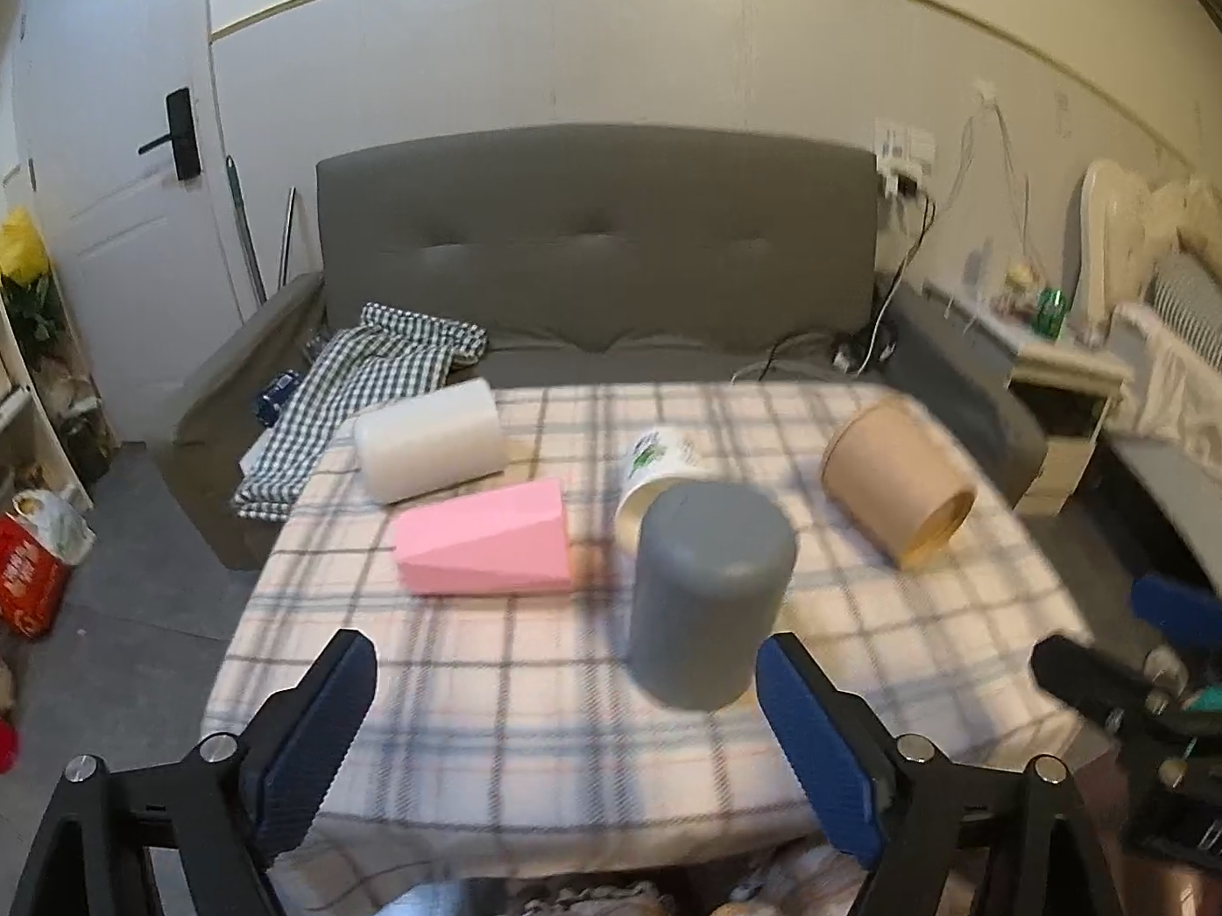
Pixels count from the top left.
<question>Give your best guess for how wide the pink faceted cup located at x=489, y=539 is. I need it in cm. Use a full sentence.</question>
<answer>The real-world width of the pink faceted cup located at x=489, y=539 is close to 5.9 cm.</answer>
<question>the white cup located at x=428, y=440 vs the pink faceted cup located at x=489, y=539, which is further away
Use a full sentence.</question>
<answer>Of the white cup located at x=428, y=440 and the pink faceted cup located at x=489, y=539, the one sitting further away is the white cup.</answer>
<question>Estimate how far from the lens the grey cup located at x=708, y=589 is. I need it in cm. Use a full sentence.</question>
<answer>The grey cup located at x=708, y=589 has a depth from the camera of 19.7 cm.</answer>
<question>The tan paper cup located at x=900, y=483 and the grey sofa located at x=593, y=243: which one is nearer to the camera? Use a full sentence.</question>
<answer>When the tan paper cup located at x=900, y=483 and the grey sofa located at x=593, y=243 are compared by distance to the camera, the closer is the tan paper cup.</answer>
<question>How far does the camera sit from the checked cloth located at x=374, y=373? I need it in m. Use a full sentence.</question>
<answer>In camera coordinates, the checked cloth located at x=374, y=373 has a depth of 0.868 m.</answer>
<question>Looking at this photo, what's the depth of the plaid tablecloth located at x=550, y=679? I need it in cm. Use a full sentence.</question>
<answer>Seen from the camera, the plaid tablecloth located at x=550, y=679 lies at a depth of 27.0 cm.</answer>
